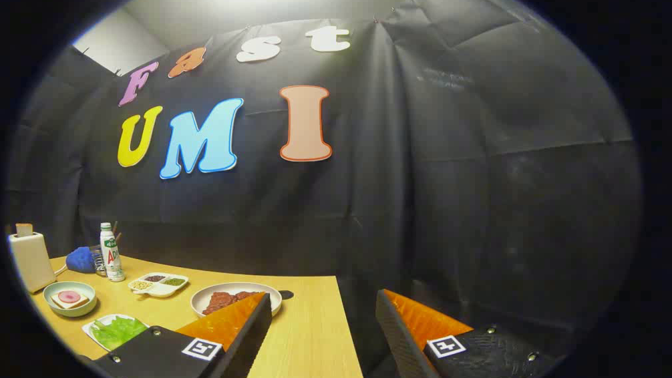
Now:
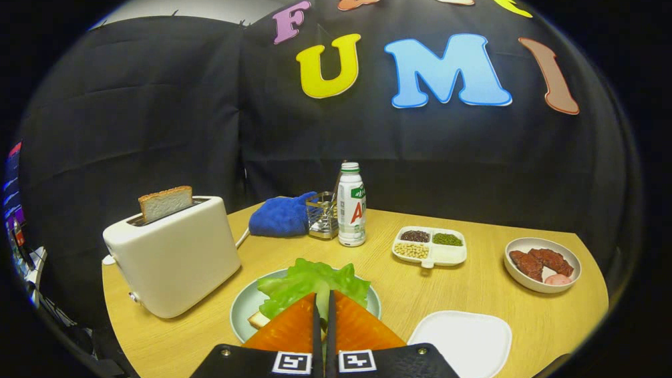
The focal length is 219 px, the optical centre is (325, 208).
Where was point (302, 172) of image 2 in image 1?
hidden
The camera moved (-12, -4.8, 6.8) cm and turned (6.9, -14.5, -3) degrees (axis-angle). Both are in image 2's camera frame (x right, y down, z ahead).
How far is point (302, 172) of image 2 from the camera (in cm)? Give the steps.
In image 1: hidden, so can't triangulate
Depth ≈ 86.7 cm
